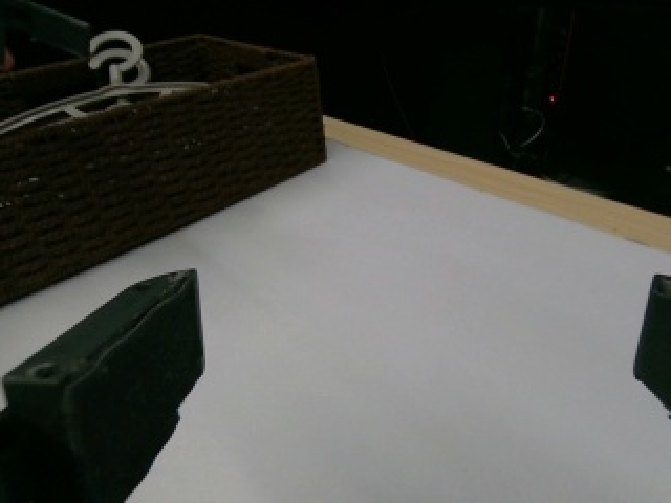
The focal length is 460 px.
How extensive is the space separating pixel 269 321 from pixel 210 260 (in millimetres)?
103

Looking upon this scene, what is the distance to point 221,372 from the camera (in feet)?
1.019

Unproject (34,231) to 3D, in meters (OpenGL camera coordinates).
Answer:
(-0.239, 0.016, -0.381)

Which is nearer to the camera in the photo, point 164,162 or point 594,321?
point 594,321

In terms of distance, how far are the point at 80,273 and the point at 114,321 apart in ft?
1.293

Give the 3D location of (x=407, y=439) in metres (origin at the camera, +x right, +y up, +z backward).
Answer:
(0.041, -0.105, -0.253)

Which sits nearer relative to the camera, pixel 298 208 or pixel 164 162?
pixel 164 162

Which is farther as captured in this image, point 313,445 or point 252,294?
point 252,294

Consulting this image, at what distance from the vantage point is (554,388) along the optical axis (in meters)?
0.267

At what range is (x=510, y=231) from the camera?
402 mm

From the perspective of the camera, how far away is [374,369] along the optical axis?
29.6 centimetres

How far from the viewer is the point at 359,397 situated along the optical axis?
280mm

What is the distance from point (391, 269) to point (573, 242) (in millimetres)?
161

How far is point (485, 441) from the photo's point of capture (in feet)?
0.808

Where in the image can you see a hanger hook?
(118, 51)

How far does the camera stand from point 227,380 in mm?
304

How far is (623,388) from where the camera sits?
0.260 m

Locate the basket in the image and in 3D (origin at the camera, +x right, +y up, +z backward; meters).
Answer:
(118, 179), at (-0.185, 0.062, -0.406)

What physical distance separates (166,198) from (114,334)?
15.61 inches
